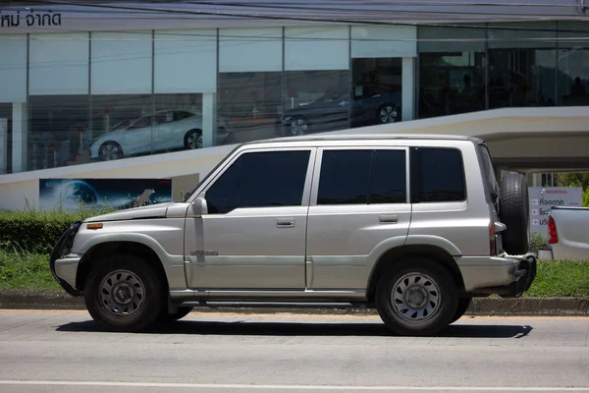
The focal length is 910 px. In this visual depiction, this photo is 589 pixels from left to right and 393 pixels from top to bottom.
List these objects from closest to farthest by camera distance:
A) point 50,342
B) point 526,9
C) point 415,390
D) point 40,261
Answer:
point 415,390
point 50,342
point 40,261
point 526,9

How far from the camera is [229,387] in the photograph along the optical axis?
684 cm

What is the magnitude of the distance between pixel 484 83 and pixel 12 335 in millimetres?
22678

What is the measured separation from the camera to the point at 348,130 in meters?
29.6

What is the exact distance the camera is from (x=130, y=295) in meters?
9.85

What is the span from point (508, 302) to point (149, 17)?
69.6 feet

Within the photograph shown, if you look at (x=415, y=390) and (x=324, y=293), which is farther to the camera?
(x=324, y=293)

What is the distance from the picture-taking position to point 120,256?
9.84 m

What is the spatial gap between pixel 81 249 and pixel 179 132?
71.1ft

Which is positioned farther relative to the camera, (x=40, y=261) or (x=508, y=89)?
(x=508, y=89)

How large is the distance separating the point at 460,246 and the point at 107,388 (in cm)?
396

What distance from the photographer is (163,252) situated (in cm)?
962

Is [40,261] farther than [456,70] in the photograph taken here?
No

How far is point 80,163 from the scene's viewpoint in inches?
1230

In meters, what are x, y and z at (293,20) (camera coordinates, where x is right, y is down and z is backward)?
(-0.05, -5.74, -29.56)

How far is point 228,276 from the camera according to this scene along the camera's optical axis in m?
9.52

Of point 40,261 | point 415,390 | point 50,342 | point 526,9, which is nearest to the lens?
point 415,390

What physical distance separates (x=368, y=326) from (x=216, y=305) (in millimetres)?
1976

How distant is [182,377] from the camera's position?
7.24 metres

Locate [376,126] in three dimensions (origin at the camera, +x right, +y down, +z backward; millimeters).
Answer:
(2716, -2326, -30062)

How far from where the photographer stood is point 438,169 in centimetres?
945

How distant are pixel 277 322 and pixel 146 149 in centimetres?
2090

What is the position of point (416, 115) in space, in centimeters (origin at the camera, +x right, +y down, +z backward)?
(408, -270, -3030)
